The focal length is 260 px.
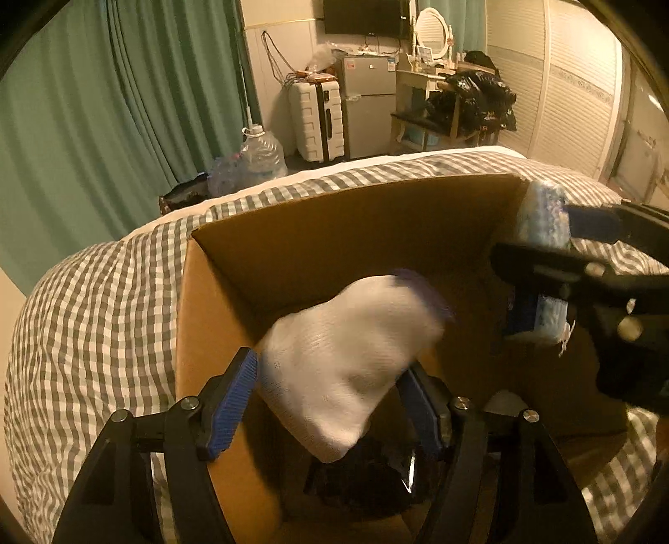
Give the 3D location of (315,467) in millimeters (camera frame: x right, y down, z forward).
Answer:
(-10, 124, 141)

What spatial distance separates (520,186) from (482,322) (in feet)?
0.360

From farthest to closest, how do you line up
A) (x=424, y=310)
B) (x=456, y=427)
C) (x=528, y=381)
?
(x=528, y=381)
(x=424, y=310)
(x=456, y=427)

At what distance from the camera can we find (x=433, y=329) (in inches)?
3.48

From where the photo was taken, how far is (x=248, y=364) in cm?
10.0

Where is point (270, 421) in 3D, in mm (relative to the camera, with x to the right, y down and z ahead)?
(-41, 95, 158)

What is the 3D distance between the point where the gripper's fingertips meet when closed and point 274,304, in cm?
8.3

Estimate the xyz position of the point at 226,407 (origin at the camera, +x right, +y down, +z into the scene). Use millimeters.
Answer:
(-34, 41, 73)

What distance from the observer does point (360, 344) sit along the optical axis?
9.4cm

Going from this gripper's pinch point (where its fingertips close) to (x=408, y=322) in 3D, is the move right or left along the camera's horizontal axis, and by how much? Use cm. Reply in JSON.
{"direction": "right", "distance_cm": 2.9}

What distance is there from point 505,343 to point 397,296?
0.141 meters

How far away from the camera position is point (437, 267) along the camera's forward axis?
19.2 cm

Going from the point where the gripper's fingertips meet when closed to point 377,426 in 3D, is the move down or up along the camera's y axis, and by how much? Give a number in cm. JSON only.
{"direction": "down", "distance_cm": 6.2}

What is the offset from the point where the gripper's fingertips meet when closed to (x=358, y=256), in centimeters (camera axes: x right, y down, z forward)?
(1.9, -5.3, 3.7)

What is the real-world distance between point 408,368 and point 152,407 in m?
0.208

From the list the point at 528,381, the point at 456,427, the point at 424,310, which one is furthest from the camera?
the point at 528,381

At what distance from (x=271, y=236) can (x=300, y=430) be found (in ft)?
0.333

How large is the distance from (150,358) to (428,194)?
0.255 meters

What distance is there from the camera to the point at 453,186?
0.129 m

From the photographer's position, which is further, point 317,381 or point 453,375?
point 453,375

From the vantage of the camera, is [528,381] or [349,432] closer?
[349,432]

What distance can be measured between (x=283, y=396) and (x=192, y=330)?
0.053 m

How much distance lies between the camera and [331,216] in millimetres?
136

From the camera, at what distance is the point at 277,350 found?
10.6 centimetres

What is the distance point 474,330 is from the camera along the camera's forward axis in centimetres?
17.7

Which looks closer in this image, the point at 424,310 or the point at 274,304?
the point at 424,310

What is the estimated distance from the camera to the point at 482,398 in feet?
0.494
